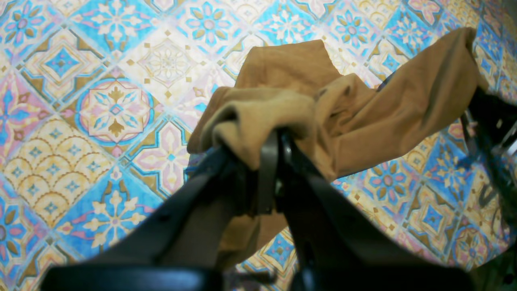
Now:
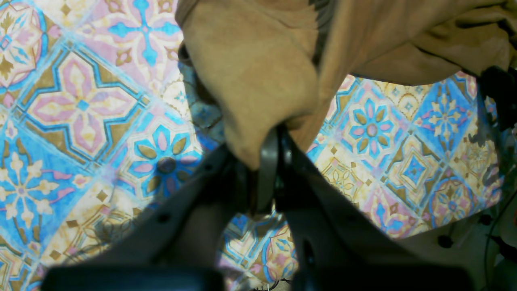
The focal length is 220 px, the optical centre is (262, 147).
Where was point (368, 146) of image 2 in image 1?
[387, 194]
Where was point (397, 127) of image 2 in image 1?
[410, 178]
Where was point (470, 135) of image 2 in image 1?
[477, 187]
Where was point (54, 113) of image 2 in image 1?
[151, 162]
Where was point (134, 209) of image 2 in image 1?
hidden
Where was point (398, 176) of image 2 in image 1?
[418, 223]
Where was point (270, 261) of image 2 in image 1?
out of view
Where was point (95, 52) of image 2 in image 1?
[184, 122]
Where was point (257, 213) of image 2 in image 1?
on the gripper
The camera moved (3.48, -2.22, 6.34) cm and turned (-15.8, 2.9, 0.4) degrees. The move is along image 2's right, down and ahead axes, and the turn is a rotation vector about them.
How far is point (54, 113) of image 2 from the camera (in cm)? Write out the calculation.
In image 1: (151, 162)
Lens distortion: small
Without the rotation = (151, 162) rotated by (15.8, -2.9, -0.4) degrees = (134, 101)
Disparity in x = 134 − 54 = 80 px
Pixels from centre = 134 − 262 = -128 px
Depth = (focal length × move right − pixels from centre × move ahead) ÷ disparity = (220 × 3.48 − (-128) × 6.34) ÷ 80 = (765.6 − (-811.52)) ÷ 80 = 1577.12 ÷ 80 = 19.7 cm
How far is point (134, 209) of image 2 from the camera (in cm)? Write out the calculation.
In image 1: hidden, so can't triangulate
Depth ≈ 21.0 cm
